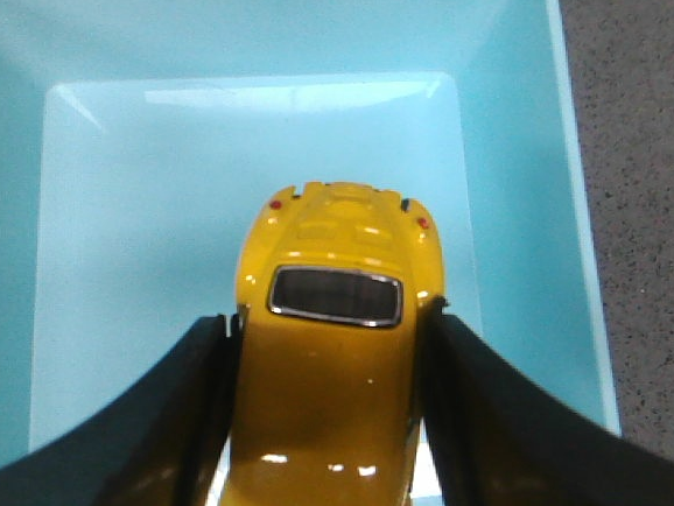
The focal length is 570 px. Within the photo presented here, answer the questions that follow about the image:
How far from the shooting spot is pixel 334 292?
11.1 centimetres

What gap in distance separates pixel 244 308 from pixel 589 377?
141 mm

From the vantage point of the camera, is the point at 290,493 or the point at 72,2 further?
the point at 72,2

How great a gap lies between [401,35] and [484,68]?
0.139 ft

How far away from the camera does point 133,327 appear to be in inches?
11.19

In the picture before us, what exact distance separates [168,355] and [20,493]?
0.132 feet

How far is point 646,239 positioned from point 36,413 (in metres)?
0.317

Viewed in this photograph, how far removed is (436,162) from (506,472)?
24.1cm

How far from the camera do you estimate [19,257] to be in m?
0.264

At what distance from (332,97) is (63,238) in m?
0.157

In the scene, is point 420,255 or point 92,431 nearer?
point 92,431

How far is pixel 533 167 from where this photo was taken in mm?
231

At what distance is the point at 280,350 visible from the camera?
4.31 inches

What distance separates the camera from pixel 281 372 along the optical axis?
0.109 metres

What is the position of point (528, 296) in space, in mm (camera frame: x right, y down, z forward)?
(81, 18, 244)

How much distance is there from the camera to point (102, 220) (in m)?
0.290

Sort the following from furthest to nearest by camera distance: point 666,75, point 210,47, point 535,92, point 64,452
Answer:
point 666,75 > point 210,47 > point 535,92 > point 64,452

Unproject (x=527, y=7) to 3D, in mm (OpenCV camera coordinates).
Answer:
(75, -96, 223)

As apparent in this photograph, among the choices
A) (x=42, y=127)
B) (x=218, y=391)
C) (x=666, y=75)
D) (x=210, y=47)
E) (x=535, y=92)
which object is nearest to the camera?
(x=218, y=391)

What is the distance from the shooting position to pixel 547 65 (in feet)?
0.697

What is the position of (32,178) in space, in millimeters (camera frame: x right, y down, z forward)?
(-150, -36, 279)

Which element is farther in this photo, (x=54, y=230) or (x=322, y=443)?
(x=54, y=230)

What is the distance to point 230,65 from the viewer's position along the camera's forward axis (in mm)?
291
